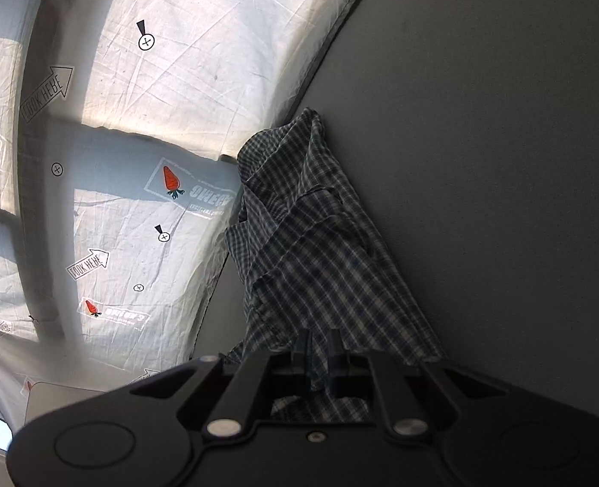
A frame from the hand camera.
What is the Euclidean distance between the surface at column 231, row 27 and the surface at column 288, row 172?
a: 48.2 cm
b: 152.7 cm
c: 85.8 cm
d: 27.1 cm
d: 27.1 cm
Is the gap between the camera and the surface at column 288, row 172 smaller than 20 cm?
a: No
b: Yes
a: No
Need to know how much deeper the surface at column 231, row 27 is than the surface at column 462, row 326.
a: 24.9 cm
b: 15.5 cm
a: 24.9 cm
